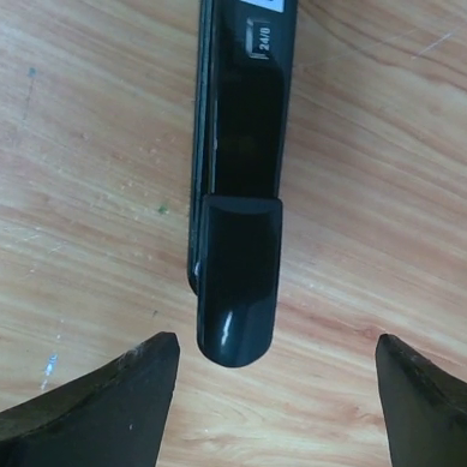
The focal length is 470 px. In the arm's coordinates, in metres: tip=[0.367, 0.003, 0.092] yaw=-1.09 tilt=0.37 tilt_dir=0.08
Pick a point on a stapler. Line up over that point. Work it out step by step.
Stapler: at (246, 35)
Where the gripper would land: (270, 320)
Gap right in the image ≈ -0.003 m
Gap up in the image ≈ 0.087 m
Image right, in the arm's axes = (cos(yaw), sin(yaw)) = (cos(-1.09), sin(-1.09)) = (0.462, -0.887)
Image up, in the arm's axes = (-sin(yaw), cos(yaw)) = (0.887, 0.462)
Move = gap right × image right + gap up × image up = -0.003 × (0.462, -0.887) + 0.087 × (0.887, 0.462) = (0.076, 0.043) m
Target = tip + move = (0.367, 0.003) + (0.076, 0.043) = (0.443, 0.046) m
Distance to move = √(0.076² + 0.043²) = 0.087 m
Already lined up (within 0.02 m)? 0.087 ≥ 0.02, so no
